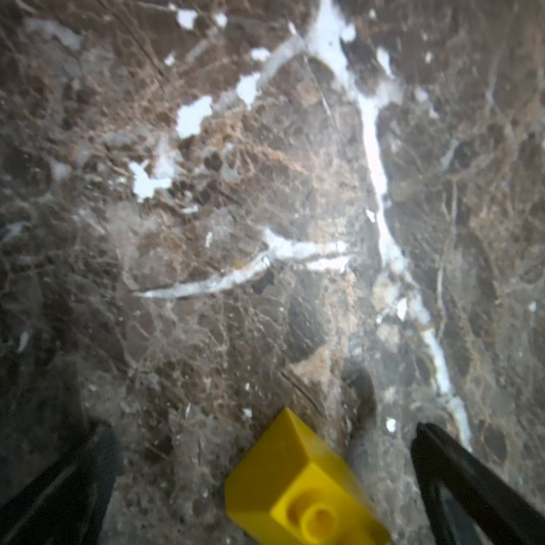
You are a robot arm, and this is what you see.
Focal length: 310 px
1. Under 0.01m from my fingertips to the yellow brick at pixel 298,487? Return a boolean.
False
